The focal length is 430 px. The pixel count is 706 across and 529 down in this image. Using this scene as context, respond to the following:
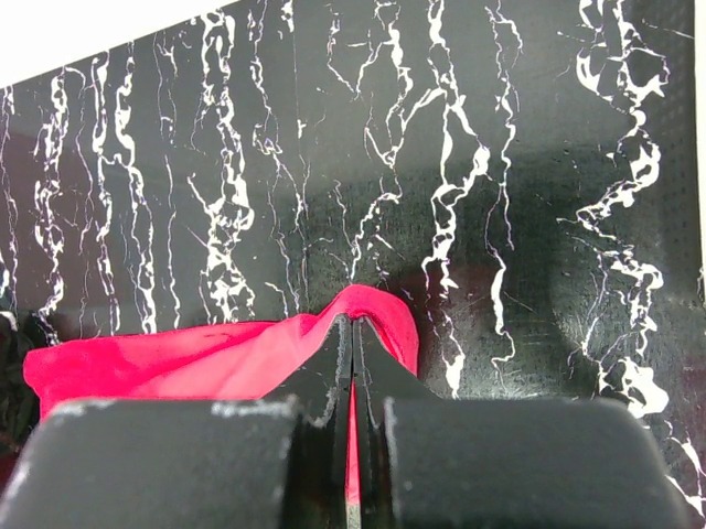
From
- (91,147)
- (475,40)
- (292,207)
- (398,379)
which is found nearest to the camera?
(398,379)

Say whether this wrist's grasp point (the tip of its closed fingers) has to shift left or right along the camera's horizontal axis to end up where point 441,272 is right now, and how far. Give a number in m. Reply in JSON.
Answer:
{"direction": "right", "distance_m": 0.067}

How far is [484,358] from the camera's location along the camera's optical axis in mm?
326

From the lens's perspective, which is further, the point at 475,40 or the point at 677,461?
the point at 475,40

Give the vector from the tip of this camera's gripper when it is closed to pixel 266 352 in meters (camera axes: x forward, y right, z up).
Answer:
(0.215, -0.075, -0.051)

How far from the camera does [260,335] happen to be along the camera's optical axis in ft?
1.25

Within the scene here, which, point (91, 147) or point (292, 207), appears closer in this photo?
point (292, 207)

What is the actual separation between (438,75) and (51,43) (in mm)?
430

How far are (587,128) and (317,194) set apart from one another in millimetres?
212

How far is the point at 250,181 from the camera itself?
1.322 feet

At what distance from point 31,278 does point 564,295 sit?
60.4cm

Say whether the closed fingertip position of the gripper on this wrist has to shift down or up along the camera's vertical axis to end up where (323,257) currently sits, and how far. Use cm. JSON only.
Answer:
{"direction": "up", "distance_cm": 3.0}

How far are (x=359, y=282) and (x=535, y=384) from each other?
15.6 cm

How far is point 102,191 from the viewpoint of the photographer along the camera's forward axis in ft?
1.58

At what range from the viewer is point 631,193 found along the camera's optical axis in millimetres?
285

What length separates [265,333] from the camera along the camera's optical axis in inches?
14.82

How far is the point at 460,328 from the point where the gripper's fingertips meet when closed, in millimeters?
202

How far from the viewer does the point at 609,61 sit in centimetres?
28.7

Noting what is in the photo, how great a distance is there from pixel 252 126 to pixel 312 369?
0.35m

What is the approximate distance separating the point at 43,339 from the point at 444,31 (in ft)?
1.87

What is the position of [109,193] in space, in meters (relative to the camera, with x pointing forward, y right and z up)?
(0.477, -0.276, 0.085)

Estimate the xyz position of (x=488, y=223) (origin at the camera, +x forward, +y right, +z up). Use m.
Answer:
(0.322, 0.097, 0.034)

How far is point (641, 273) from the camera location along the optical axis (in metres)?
0.28

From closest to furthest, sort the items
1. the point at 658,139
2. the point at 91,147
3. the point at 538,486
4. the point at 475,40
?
1. the point at 538,486
2. the point at 658,139
3. the point at 475,40
4. the point at 91,147

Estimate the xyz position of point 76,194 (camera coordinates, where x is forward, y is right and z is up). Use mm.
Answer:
(499, -328, 87)

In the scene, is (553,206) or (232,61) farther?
(232,61)

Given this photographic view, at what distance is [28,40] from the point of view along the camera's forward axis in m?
0.47
